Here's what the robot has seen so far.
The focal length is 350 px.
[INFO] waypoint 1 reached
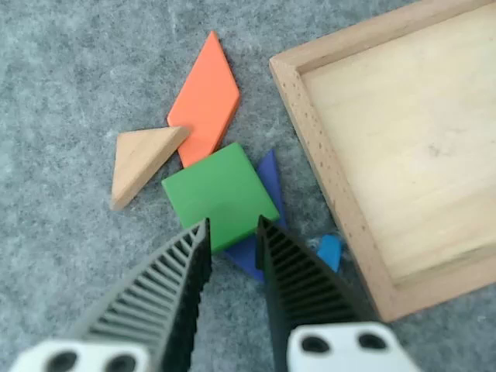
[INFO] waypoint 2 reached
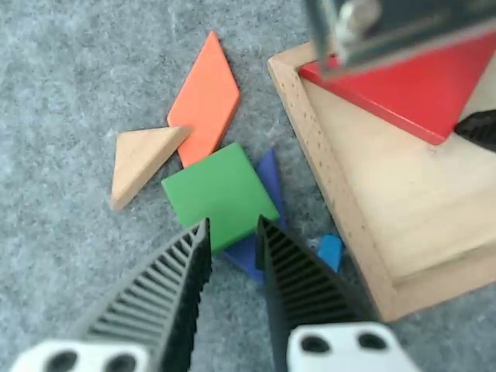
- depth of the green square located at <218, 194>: 13.7 cm
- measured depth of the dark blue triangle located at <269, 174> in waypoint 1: 14.7 cm
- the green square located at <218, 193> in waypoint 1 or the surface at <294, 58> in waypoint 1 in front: the green square located at <218, 193> in waypoint 1
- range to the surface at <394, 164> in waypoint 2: 15.1 cm
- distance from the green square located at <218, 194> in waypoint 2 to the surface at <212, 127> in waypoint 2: 3.4 cm
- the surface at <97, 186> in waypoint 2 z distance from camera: 15.9 cm
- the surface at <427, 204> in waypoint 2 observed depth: 14.7 cm
